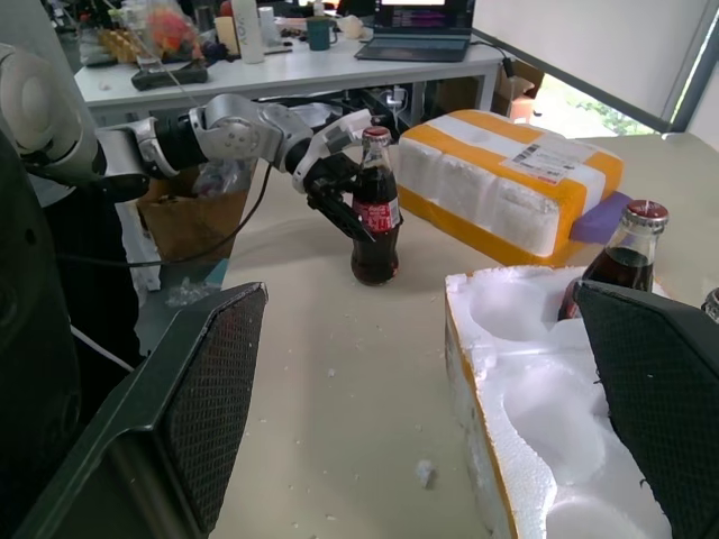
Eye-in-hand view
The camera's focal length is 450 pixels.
Query: Compute the depth of the spot at pixel (564, 186) in camera coordinates. Measure in millimeters.
Result: Approximately 494 millimetres
Query: Please estimate how far the spot at pixel (235, 18) lies from the spot at pixel (290, 127). Measure in millimeters.
Result: Approximately 1142 millimetres
Query: In this picture, how far from the camera is the spot at pixel (326, 261)? Measure in millimeters.
Result: Approximately 559 millimetres
Query: how about the spot at pixel (338, 506), is it farther than 500 millimetres from the camera
(Y/N)
Result: N
Query: distance camera the spot at pixel (290, 127)
Measure in millimeters.
Result: Approximately 491 millimetres
Query: Need depth of the spot at pixel (235, 18) from the camera. Measure in millimeters.
Result: Approximately 1390 millimetres
Query: Is the camera more than 200 millimetres away from the spot at pixel (456, 385)? (Y/N)
Result: Y
